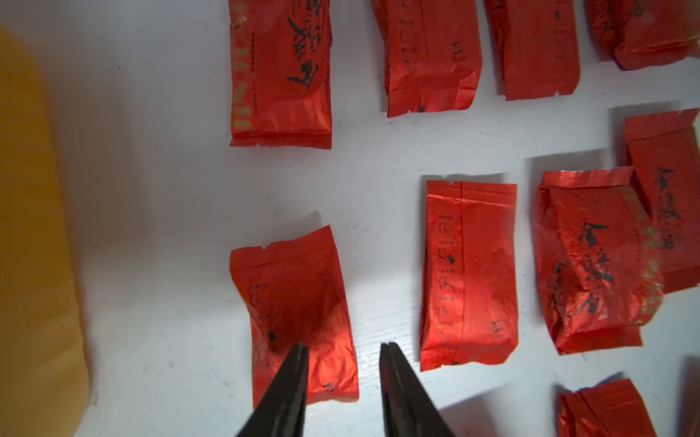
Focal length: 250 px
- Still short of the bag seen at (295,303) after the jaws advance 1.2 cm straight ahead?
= Yes.
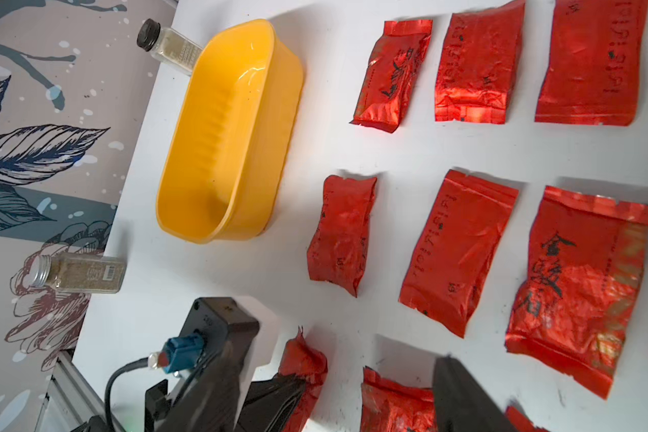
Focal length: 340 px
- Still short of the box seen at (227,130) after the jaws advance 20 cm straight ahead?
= Yes.
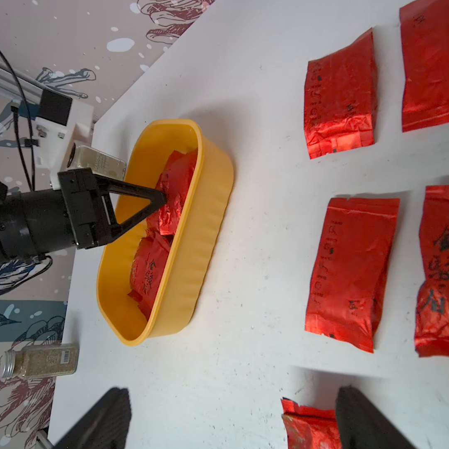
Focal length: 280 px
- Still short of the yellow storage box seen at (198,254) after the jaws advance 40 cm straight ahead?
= No.
